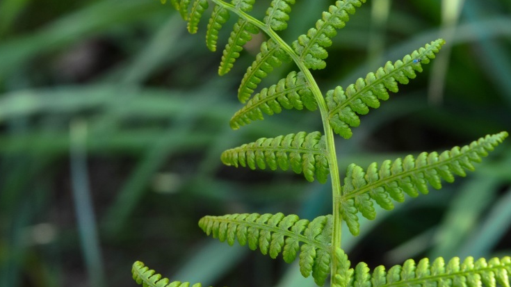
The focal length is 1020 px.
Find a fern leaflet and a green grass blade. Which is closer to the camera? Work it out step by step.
Fern leaflet: at (407, 178), depth ≈ 24.0 cm
Green grass blade: at (88, 224), depth ≈ 50.4 cm
Compare the depths: 24.0 < 50.4
Closer: fern leaflet
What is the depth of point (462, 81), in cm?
53.9
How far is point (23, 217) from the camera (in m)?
0.572
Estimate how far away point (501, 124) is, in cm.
53.8
